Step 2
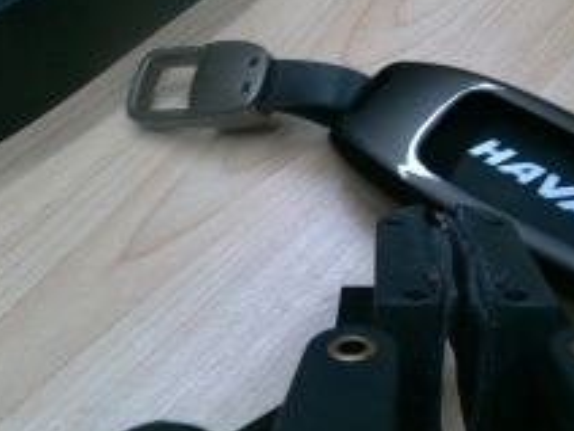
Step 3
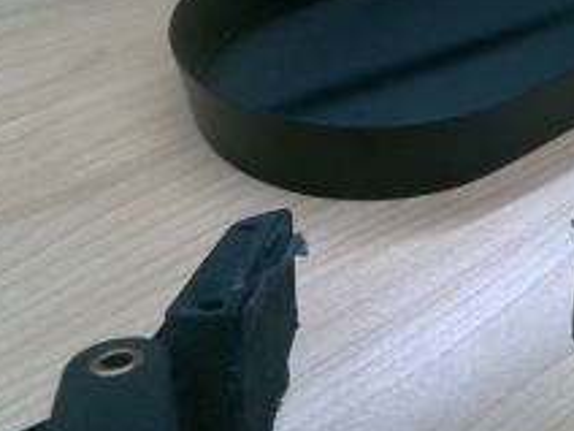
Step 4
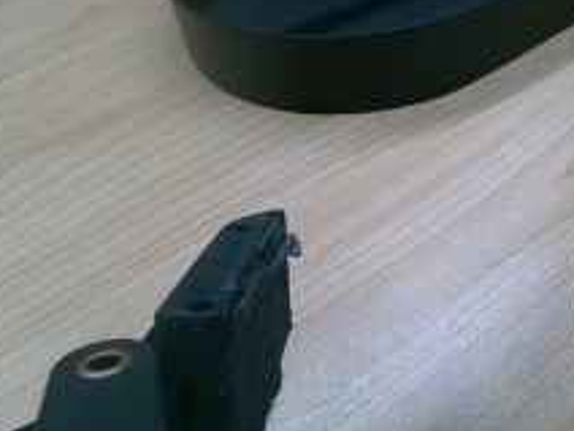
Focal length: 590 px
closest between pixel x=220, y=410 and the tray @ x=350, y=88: pixel x=220, y=410
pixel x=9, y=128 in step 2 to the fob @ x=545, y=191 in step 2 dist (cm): 13.6
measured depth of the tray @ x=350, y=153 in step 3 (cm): 18.1
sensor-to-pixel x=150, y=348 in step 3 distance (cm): 7.3
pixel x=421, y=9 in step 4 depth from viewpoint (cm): 24.3
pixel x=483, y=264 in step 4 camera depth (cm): 15.4
